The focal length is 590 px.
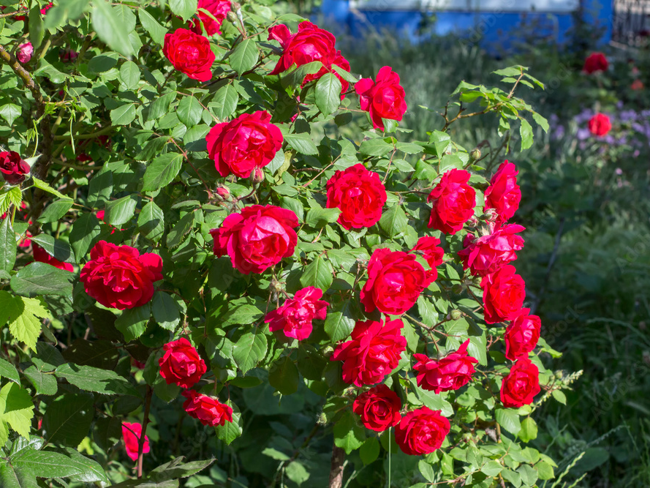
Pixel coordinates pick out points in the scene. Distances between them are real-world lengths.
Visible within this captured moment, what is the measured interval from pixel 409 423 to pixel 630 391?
1.66 meters

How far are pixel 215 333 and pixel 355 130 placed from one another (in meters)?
3.90

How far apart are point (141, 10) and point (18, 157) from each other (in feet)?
1.29

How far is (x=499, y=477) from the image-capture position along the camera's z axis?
5.14 ft

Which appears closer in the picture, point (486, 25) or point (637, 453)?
point (637, 453)

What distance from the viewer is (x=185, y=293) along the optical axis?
131cm

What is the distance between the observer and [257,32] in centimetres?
155

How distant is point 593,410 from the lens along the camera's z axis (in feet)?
8.24

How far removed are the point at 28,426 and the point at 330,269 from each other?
0.72m

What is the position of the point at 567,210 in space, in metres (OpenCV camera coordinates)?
(1.24, -0.17, 3.01)

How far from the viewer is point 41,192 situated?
5.23 ft

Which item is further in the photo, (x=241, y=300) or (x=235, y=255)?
(x=241, y=300)

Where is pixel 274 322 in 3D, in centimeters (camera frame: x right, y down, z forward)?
(-9, 14, 109)

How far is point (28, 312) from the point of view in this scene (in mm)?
1208

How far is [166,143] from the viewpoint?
1273mm

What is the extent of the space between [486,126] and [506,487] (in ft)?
13.7

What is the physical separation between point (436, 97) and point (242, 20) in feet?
15.6

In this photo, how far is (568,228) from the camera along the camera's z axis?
3.00 metres

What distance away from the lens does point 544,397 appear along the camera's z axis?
1.67 meters

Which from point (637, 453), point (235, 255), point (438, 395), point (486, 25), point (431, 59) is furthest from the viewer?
point (486, 25)

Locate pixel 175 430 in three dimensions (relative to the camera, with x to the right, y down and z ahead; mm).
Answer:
(-580, 721, 2297)

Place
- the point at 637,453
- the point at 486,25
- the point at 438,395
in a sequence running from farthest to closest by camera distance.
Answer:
the point at 486,25 > the point at 637,453 > the point at 438,395
